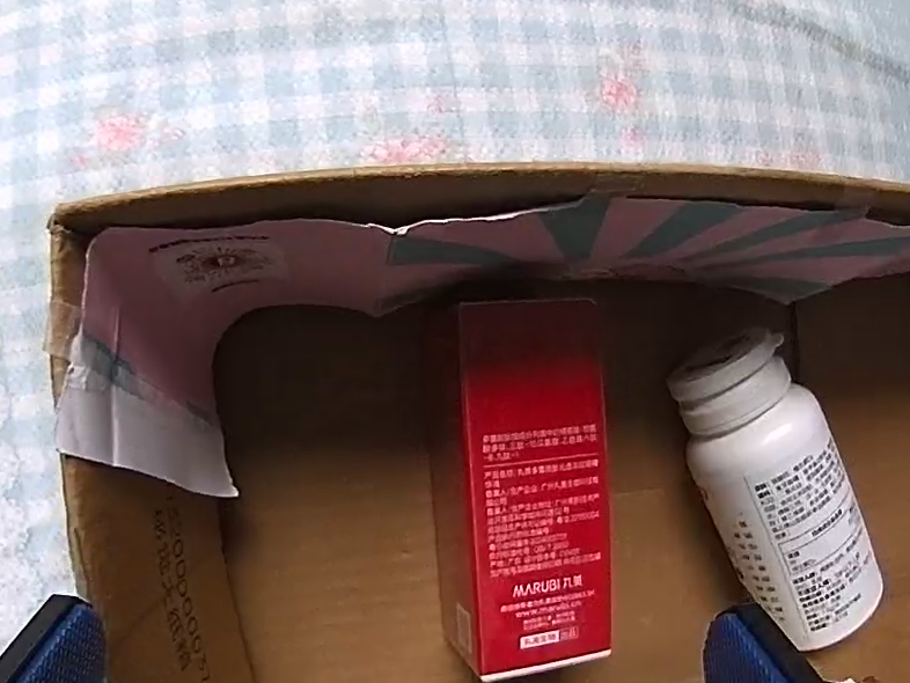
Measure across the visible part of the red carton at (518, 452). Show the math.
Actual span: about 10.4 cm
Edges: (510, 301), (530, 672)
Apparent span = sqrt((530 - 510)^2 + (672 - 301)^2) = 372 px
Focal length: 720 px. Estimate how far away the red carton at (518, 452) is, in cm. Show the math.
Distance = focal length * actual span / apparent span = 720 * 10.4 / 372 = 20.1 cm
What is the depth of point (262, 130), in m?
0.22
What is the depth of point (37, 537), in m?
0.21
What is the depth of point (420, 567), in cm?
22.4
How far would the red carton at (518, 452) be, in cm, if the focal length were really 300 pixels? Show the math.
Distance = focal length * actual span / apparent span = 300 * 10.4 / 372 = 8.4 cm
